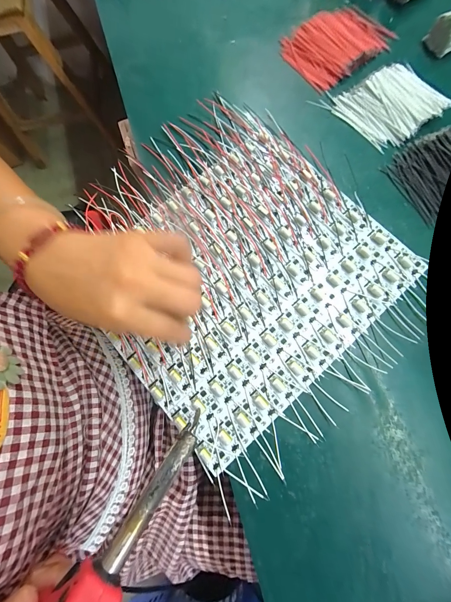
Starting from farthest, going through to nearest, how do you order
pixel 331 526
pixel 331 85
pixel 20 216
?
1. pixel 331 85
2. pixel 331 526
3. pixel 20 216

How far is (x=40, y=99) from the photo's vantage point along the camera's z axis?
1.280 metres

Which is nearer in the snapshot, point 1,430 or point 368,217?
point 1,430

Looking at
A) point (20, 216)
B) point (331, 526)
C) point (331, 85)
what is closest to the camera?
point (20, 216)

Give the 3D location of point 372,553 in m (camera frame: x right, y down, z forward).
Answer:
(0.121, 0.208, 0.217)

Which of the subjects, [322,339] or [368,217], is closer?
[322,339]

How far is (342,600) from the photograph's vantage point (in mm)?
207

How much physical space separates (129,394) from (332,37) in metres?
0.508

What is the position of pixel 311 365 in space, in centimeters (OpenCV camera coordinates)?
(8.2, 6.2, 25.1)

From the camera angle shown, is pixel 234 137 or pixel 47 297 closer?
pixel 47 297

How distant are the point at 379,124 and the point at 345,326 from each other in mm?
242

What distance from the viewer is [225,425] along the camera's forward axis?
24.3 cm

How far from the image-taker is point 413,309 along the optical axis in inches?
10.22

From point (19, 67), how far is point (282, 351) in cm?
172.0

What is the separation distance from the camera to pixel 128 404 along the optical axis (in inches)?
12.10

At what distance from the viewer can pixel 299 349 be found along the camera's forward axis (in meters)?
0.255

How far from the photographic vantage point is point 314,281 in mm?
271

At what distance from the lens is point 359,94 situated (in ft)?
1.017

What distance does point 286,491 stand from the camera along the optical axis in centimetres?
23.0

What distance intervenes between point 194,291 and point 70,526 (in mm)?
272

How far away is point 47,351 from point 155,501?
0.169m

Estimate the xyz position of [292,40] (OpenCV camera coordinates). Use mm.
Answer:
(86, -332, 335)

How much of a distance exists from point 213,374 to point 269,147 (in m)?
0.262
